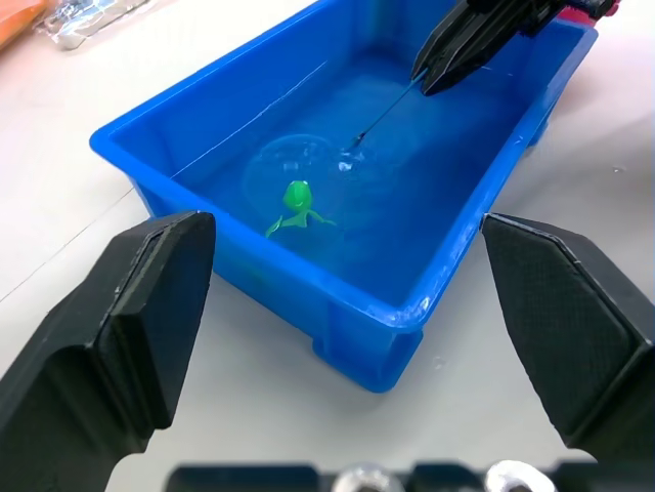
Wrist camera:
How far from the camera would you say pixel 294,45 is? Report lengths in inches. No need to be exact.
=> 11 inches
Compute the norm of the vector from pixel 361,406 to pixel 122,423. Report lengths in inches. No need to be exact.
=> 6 inches
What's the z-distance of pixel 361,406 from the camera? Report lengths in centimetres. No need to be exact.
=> 19 centimetres
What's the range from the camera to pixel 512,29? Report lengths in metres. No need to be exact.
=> 0.22 metres
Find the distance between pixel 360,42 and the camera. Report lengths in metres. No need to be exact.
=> 0.33 metres
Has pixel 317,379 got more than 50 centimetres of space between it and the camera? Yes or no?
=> No
